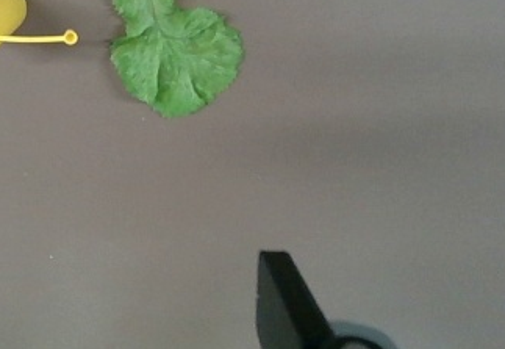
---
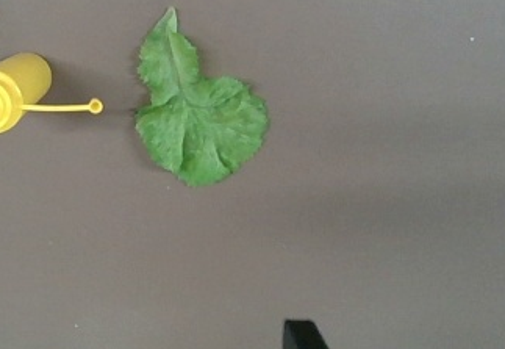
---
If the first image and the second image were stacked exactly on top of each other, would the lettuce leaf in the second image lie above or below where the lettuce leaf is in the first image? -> Below.
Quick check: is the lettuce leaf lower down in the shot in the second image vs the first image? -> Yes.
